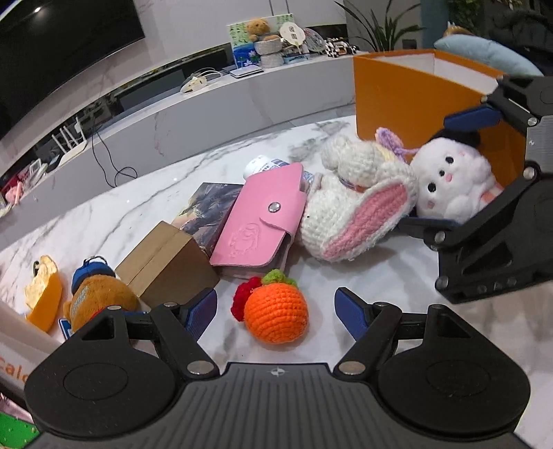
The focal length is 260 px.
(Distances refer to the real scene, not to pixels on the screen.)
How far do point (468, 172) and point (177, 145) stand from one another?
1.277 meters

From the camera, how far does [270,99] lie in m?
1.200

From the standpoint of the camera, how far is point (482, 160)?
0.486 feet

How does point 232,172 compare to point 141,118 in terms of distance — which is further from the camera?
point 141,118

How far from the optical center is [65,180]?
100.1 cm

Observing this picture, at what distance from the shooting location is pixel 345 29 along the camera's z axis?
49.23 inches

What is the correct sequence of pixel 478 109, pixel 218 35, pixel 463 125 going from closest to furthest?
pixel 478 109
pixel 463 125
pixel 218 35

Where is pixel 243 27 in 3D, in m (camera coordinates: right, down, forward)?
(-0.186, -1.091, 1.063)

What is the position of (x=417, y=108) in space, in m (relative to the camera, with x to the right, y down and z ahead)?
(0.142, -0.125, 0.215)

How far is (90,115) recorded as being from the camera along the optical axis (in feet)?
3.425

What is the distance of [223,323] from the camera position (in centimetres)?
18.9

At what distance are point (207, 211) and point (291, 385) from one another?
0.210m

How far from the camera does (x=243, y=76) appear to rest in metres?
1.116

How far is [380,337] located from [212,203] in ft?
0.693

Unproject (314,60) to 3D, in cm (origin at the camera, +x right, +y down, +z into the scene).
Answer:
(19.1, -92.3, 116.9)

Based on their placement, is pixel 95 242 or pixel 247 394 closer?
pixel 247 394

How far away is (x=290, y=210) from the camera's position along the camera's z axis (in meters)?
0.192

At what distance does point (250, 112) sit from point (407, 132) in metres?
1.122

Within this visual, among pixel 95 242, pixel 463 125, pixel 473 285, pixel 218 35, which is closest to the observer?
pixel 473 285

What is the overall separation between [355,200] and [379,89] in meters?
0.169

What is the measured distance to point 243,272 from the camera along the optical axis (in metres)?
0.203

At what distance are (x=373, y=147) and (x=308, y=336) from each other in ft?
0.468

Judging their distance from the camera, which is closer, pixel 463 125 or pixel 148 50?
pixel 463 125
